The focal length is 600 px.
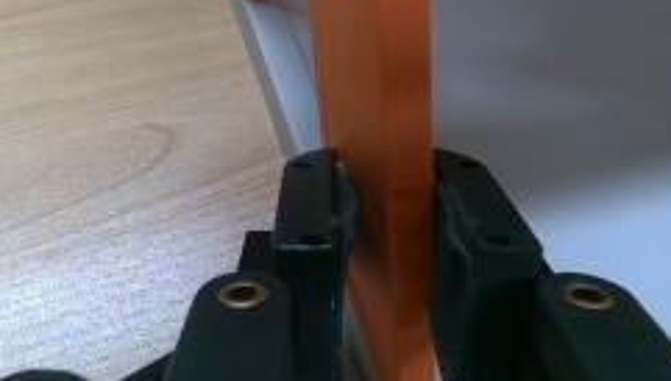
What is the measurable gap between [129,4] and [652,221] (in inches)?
5.44

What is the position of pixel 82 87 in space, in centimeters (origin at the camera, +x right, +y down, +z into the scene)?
(-6.2, -2.5, 14.4)

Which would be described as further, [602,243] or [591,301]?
[602,243]

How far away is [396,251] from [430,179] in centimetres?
1.1

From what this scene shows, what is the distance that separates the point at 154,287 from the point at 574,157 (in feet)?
0.31

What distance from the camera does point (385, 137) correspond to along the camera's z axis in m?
0.08

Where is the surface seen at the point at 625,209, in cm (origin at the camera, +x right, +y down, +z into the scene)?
(6.0, 0.4, 12.6)

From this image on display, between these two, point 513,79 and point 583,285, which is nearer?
point 583,285

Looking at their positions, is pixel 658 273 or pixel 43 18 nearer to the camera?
pixel 658 273

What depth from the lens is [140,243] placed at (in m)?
0.13

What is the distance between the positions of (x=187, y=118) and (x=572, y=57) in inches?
3.98

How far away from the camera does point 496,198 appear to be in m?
0.08

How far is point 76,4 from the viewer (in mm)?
157

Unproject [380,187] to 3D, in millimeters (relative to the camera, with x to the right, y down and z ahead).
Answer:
(6, 0, 82)

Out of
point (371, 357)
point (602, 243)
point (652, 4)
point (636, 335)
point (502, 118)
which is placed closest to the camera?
point (636, 335)

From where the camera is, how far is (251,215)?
134mm

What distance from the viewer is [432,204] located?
0.272 feet

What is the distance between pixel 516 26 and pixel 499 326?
0.11m

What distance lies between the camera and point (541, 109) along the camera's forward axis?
14.4 cm

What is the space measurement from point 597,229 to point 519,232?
0.184 ft

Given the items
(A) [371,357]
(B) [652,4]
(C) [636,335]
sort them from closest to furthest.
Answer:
1. (C) [636,335]
2. (A) [371,357]
3. (B) [652,4]

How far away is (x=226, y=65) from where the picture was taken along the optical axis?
0.15m

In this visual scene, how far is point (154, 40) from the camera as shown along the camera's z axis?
15.5 centimetres
